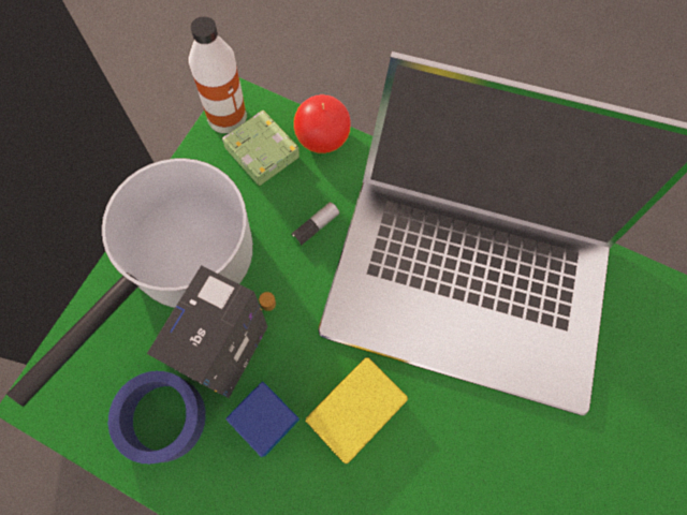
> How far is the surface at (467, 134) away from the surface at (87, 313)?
I'd say 47.6 cm.
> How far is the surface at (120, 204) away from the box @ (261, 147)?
I'd say 20.5 cm.
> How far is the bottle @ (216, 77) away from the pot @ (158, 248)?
I'd say 23.6 cm.
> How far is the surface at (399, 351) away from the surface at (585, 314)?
I'd say 24.4 cm.
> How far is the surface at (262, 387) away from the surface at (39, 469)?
I'd say 122.8 cm.
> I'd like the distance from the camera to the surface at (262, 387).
I'd say 59.3 cm.
